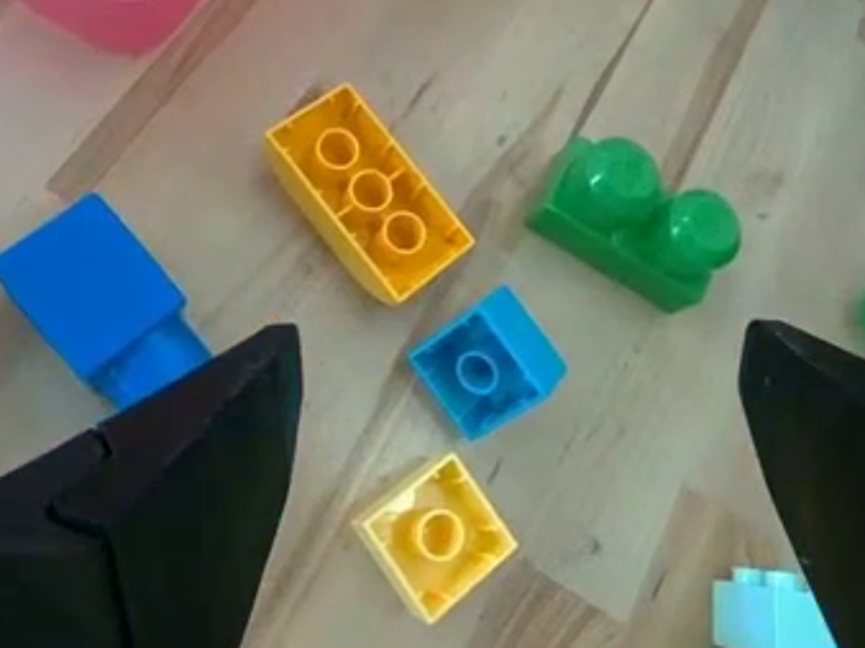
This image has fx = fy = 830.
Operator: If the image were flipped top to bottom before planning, on which side, right or left, would the green brick seen at (656, 236) appear?
Robot: right
Operator: From the viewpoint of someone facing the lens, which side is the green brick seen at (656, 236) on when compared to the small blue brick seen at (490, 367), right or left?
Robot: left
